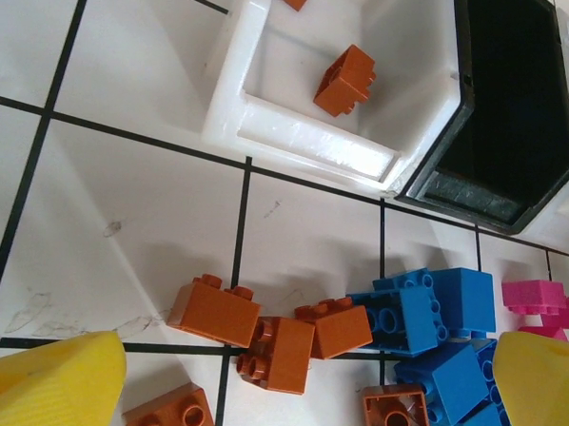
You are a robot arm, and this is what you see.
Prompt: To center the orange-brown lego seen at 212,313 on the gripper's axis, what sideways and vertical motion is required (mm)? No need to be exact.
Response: left 39 mm / down 35 mm

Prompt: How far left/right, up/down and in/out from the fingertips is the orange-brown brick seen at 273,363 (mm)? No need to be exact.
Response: left 15 mm / down 61 mm / forward 50 mm

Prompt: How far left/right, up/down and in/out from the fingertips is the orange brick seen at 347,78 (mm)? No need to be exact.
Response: right 25 mm / up 44 mm / forward 171 mm

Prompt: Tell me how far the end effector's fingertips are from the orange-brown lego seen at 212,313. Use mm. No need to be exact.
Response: ~75 mm

